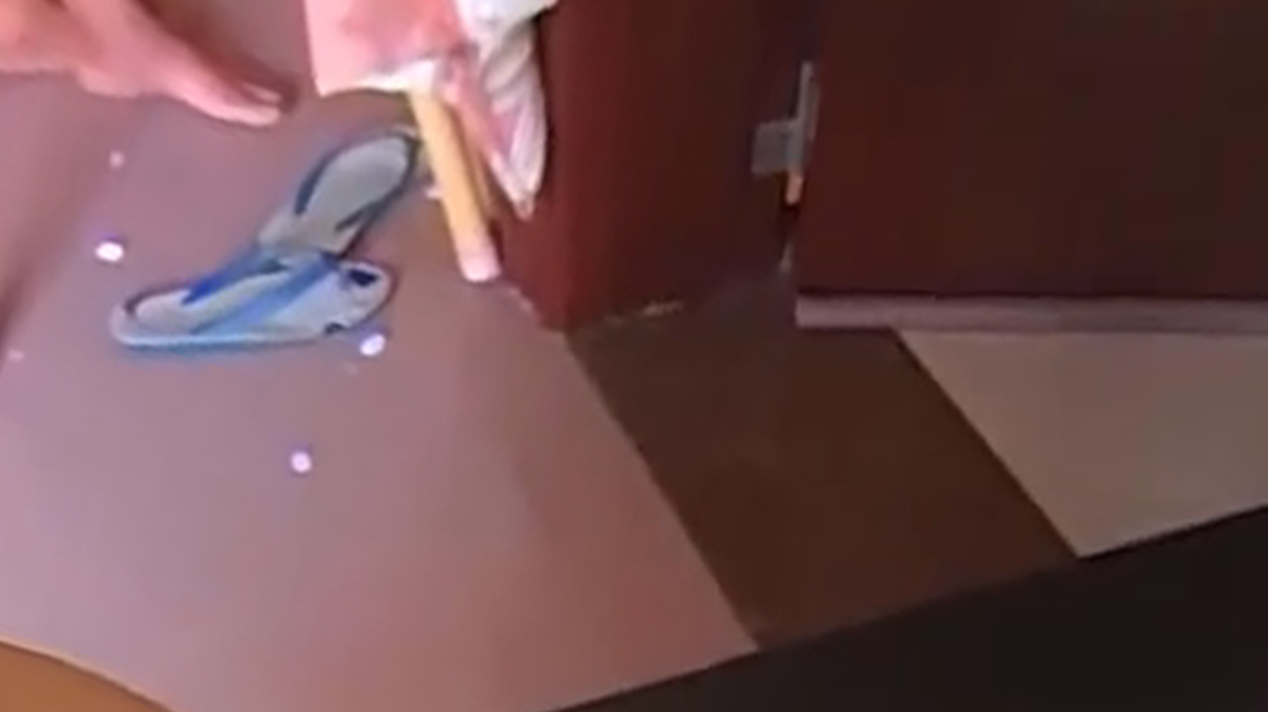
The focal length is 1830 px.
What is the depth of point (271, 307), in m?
1.652
